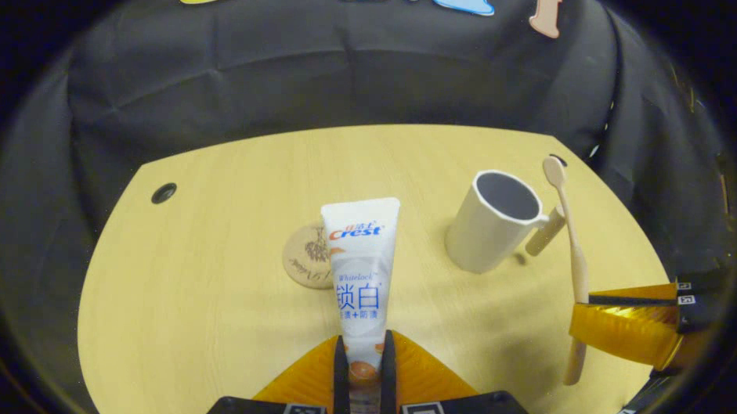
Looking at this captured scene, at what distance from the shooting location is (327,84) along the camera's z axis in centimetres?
58.8

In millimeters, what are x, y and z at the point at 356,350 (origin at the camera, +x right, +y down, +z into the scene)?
(-5, 81, 106)

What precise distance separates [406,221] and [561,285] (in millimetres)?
268

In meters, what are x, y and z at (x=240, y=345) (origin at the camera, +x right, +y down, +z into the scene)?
(-0.138, 0.166, 0.205)

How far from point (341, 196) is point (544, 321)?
36.6 centimetres

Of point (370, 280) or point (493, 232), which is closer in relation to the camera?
point (370, 280)

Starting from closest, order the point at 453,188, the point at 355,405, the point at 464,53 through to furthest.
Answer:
the point at 355,405 < the point at 453,188 < the point at 464,53

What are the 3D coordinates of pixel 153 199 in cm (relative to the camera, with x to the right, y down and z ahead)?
(-42.9, -3.2, 36.8)

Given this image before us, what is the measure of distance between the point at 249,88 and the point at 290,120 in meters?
0.16

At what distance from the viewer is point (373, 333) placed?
4.24 inches

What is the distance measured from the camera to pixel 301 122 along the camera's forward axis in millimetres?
654

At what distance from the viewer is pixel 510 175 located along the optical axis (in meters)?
0.26

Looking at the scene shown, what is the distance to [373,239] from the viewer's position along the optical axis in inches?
4.53

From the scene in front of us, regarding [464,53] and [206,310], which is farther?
[464,53]

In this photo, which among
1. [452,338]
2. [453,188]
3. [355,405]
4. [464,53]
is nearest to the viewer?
[355,405]

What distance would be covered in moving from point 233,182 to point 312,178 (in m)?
0.15

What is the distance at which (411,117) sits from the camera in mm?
705

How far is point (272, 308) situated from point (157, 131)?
715 millimetres

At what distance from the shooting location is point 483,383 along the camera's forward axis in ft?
0.58

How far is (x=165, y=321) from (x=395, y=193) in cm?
40.5

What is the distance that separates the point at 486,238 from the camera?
9.42 inches

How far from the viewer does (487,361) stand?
0.20m

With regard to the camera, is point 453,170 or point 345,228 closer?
point 345,228
